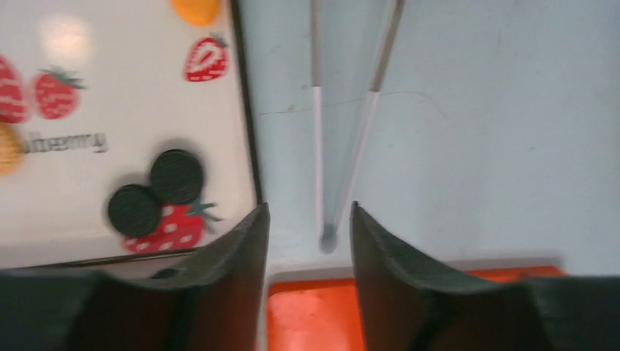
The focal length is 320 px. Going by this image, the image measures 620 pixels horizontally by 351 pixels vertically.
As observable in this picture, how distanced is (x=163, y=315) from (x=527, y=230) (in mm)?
368

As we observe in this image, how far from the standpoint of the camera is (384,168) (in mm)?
287

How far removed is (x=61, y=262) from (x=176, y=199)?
124 mm

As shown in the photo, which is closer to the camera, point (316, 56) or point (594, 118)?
point (316, 56)

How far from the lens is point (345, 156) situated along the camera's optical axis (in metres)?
0.280

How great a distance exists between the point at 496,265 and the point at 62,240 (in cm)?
41.7

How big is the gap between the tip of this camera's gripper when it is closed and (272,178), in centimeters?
13.4

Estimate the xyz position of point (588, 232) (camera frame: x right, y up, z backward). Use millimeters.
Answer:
(291, -60, -330)

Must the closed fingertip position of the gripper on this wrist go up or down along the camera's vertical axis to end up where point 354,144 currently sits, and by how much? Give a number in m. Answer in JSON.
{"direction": "up", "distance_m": 0.044}

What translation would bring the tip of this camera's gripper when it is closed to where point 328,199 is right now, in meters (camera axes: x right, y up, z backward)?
(0.016, -0.006, -0.140)

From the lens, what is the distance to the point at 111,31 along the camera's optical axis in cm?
23.3

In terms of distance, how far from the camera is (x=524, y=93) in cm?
28.2

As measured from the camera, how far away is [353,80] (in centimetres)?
26.3

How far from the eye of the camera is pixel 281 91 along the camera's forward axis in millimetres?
259

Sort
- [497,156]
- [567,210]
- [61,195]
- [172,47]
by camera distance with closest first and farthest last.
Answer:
1. [172,47]
2. [61,195]
3. [497,156]
4. [567,210]

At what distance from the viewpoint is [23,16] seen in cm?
22.5

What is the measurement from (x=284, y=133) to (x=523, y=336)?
0.802 feet

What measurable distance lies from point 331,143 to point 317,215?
0.068 meters

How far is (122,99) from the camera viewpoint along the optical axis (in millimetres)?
246

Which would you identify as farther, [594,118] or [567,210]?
[567,210]

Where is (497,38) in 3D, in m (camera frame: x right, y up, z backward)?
(0.157, 0.117, -0.266)

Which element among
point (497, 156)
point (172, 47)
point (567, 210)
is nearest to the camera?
point (172, 47)

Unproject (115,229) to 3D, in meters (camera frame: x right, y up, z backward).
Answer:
(-0.167, -0.045, -0.263)

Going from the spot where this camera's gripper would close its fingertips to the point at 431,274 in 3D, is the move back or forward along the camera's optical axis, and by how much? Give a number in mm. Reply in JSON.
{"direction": "back", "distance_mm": 76}

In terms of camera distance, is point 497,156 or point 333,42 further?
point 497,156

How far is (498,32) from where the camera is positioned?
26.5 cm
